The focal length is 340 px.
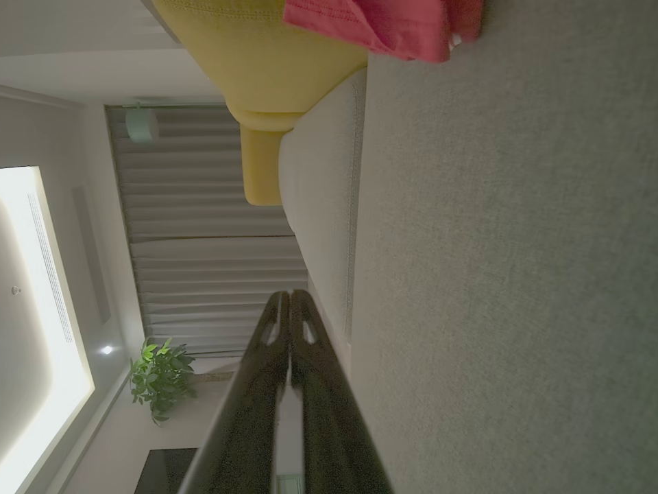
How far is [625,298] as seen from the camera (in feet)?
0.398

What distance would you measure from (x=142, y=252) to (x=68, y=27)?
2683 mm

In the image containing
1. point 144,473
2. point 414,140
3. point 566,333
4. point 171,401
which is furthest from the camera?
point 171,401

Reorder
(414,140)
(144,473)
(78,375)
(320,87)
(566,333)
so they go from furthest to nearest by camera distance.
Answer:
(78,375)
(144,473)
(320,87)
(414,140)
(566,333)

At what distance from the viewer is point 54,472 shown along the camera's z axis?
2469 millimetres

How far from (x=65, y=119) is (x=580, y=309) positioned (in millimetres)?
4167

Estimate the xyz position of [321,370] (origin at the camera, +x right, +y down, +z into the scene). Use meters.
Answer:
(-0.002, 0.026, 0.070)

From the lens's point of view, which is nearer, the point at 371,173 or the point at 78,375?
the point at 371,173

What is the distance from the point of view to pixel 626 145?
0.121m

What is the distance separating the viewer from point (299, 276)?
4.156 m

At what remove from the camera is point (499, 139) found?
17.5 cm

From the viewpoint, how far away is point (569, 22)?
0.457 ft

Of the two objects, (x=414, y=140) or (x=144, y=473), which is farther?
(x=144, y=473)

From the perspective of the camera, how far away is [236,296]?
13.402ft

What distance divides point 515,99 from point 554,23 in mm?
30

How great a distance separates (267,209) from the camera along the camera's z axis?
389.1 cm

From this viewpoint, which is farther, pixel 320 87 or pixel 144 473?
pixel 144 473

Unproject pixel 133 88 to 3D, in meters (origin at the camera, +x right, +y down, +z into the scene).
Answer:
(-1.507, -1.236, 2.528)

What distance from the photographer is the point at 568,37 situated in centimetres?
14.0

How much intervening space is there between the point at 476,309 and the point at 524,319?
31 mm

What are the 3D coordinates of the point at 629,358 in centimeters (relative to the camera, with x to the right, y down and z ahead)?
(10.0, 3.7, 11.9)

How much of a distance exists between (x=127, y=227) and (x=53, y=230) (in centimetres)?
89.7

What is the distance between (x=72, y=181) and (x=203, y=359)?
2.499 meters
